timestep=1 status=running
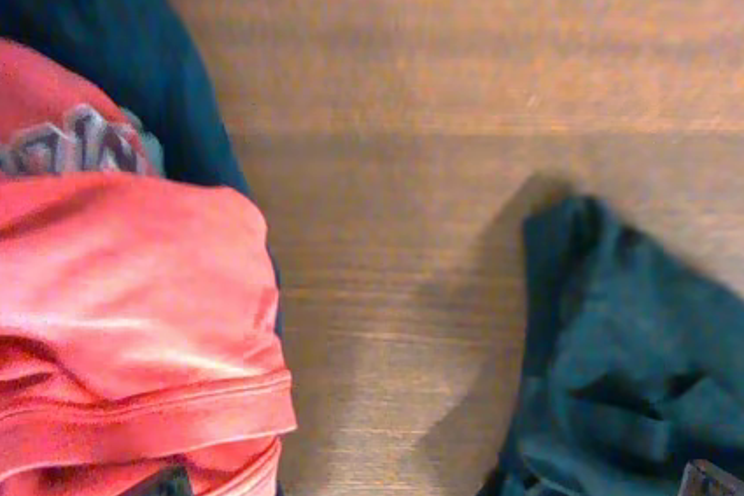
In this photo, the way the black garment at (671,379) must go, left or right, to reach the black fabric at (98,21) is left.
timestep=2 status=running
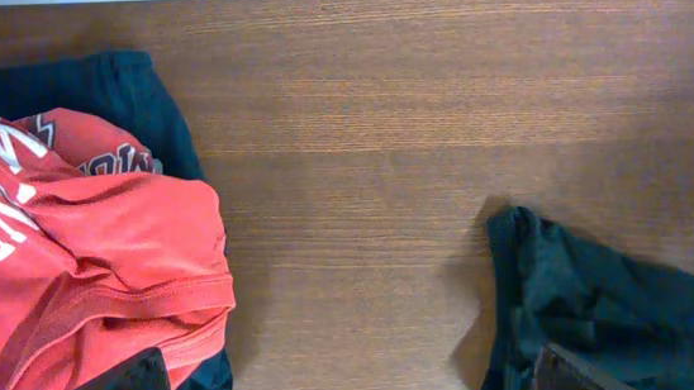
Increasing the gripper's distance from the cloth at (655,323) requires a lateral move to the left.
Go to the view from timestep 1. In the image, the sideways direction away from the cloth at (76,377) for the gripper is right.
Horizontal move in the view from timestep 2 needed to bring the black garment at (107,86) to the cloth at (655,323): right.
